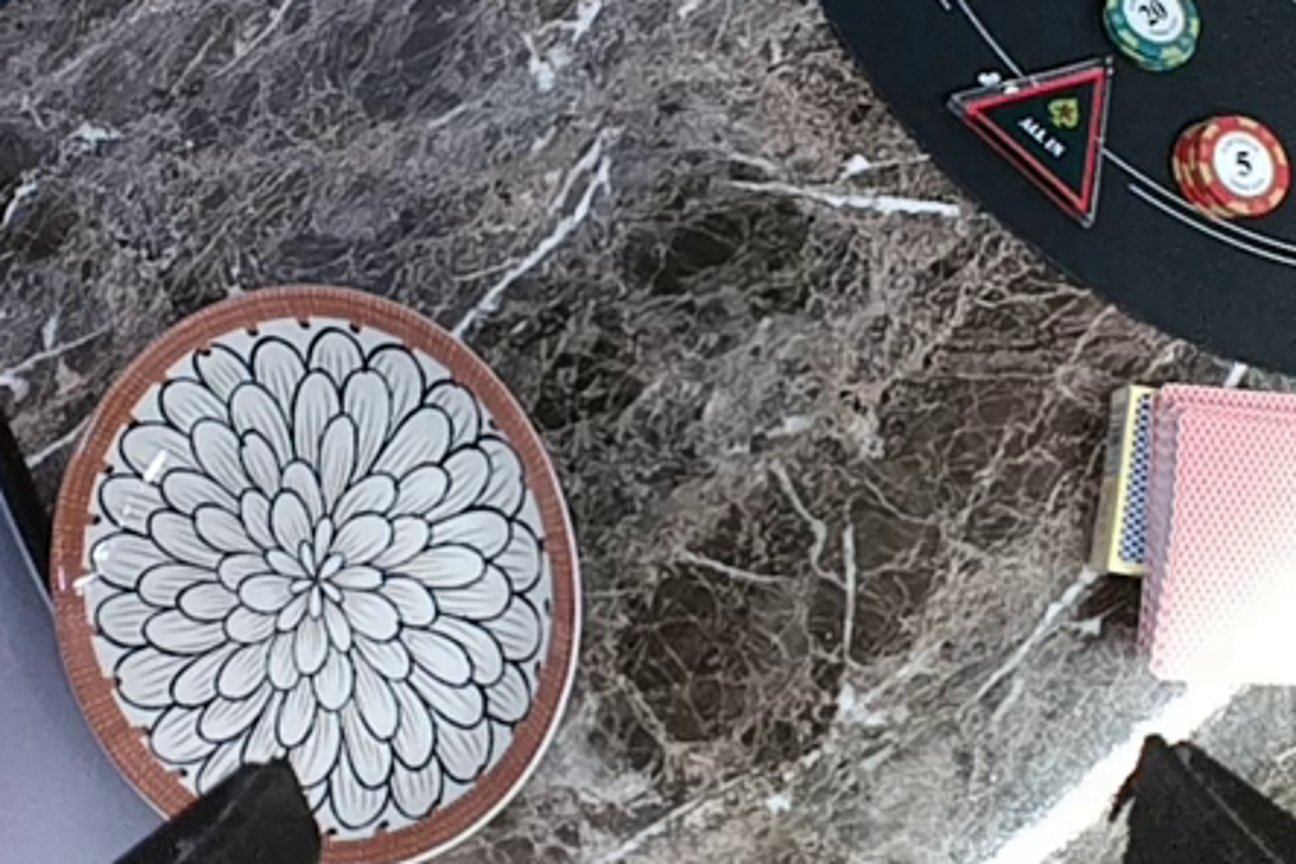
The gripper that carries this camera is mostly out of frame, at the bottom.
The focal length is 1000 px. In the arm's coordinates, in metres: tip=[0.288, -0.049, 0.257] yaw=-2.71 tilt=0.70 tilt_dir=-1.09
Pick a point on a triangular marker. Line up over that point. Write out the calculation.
Triangular marker: pixel (1049, 115)
Where the gripper would land: (747, 647)
Gap right in the image ≈ 0.122 m
Gap up in the image ≈ 0.188 m
Image right, in the arm's axes = (cos(yaw), sin(yaw)) = (cos(-2.71), sin(-2.71)) = (-0.908, -0.418)
Image up, in the arm's axes = (-sin(yaw), cos(yaw)) = (0.418, -0.908)
Move = gap right * image right + gap up * image up = 0.122 * (-0.908, -0.418) + 0.188 * (0.418, -0.908) = (-0.032, -0.222) m
Goal = tip + move = (0.288, -0.049) + (-0.032, -0.222) = (0.256, -0.271) m
Distance to move = sqrt((-0.032)^2 + (-0.222)^2) = 0.224 m
Lined up already (within 0.02 m)? 0.224 >= 0.02, so no
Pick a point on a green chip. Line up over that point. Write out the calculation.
Green chip: pixel (1151, 18)
Where the gripper would land: (747, 647)
Gap right in the image ≈ 0.171 m
Gap up in the image ≈ 0.228 m
Image right, in the arm's axes = (cos(yaw), sin(yaw)) = (cos(-2.71), sin(-2.71)) = (-0.908, -0.418)
Image up, in the arm's axes = (-sin(yaw), cos(yaw)) = (0.418, -0.908)
Move = gap right * image right + gap up * image up = 0.171 * (-0.908, -0.418) + 0.228 * (0.418, -0.908) = (-0.060, -0.279) m
Goal = tip + move = (0.288, -0.049) + (-0.060, -0.279) = (0.228, -0.328) m
Distance to move = sqrt((-0.060)^2 + (-0.279)^2) = 0.285 m
Lined up already (within 0.02 m)? 0.285 >= 0.02, so no
